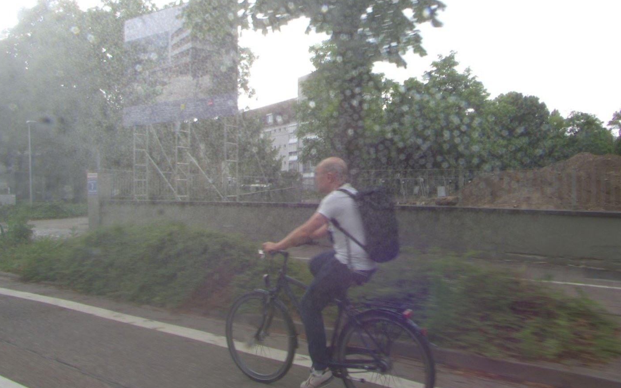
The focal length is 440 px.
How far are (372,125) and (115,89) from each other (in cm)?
2192

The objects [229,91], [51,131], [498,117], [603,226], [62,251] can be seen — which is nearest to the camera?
[603,226]

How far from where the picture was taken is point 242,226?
11.6m

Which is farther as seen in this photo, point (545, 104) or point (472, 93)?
point (545, 104)

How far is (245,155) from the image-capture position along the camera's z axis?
31606mm

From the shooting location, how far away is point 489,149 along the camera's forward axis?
191ft

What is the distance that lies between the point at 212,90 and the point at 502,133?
206 feet

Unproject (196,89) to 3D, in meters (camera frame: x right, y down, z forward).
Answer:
(-3.47, -3.06, 13.24)

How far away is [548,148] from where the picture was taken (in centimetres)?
7340

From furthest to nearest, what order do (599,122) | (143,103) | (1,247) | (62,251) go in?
(599,122)
(143,103)
(1,247)
(62,251)

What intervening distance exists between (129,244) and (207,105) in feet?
21.8

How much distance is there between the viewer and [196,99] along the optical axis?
13.3 metres

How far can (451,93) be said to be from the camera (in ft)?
117

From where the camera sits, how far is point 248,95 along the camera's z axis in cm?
3179

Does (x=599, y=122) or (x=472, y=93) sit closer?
(x=472, y=93)

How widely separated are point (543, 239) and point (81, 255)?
8149mm

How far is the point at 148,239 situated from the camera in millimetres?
7130

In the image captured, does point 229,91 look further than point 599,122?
No

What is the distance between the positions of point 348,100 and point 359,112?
21 centimetres

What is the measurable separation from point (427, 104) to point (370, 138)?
29522 millimetres

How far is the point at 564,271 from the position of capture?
24.6 feet

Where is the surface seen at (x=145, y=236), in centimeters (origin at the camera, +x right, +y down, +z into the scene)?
(-272, 67, 726)

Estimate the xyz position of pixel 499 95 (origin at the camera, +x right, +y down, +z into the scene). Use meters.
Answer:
(27.13, -13.71, 62.16)
